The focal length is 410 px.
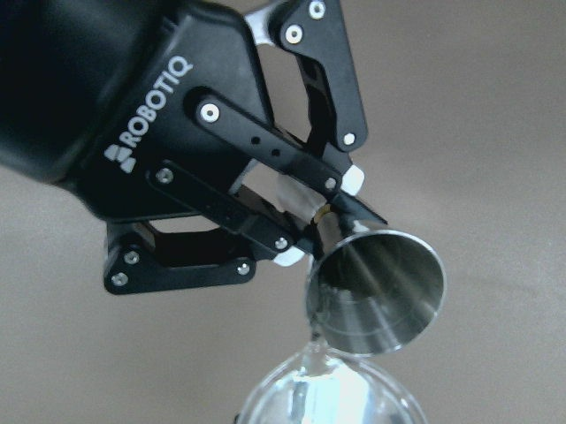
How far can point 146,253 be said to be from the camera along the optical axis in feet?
0.478

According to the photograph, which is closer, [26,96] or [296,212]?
[26,96]

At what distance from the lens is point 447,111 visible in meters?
0.287

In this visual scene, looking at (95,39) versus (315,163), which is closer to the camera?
(95,39)

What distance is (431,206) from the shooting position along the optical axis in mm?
305

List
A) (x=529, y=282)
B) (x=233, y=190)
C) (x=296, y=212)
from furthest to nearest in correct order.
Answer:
(x=529, y=282)
(x=296, y=212)
(x=233, y=190)

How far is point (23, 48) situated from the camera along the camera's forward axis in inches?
3.58

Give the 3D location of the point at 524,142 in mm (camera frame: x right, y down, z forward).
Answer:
(170, -48, 288)

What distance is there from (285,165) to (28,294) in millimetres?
315

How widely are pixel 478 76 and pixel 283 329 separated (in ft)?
0.793

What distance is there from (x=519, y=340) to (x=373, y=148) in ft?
0.647

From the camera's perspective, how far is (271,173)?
12.11 inches

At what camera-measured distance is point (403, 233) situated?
0.128 meters

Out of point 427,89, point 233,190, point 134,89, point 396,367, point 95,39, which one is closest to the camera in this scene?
point 95,39

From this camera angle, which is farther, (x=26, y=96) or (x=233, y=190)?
(x=233, y=190)

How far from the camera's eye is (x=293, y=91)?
29.1 cm

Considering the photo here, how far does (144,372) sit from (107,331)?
1.94 inches

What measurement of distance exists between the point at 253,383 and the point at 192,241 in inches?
9.27

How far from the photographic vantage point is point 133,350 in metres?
0.358

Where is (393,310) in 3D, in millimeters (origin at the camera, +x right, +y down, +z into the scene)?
(39, 35, 144)

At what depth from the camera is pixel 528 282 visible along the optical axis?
1.034 ft

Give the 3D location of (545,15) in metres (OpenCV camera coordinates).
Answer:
(0.171, -0.128, 0.267)

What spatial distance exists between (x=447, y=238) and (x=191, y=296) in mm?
209
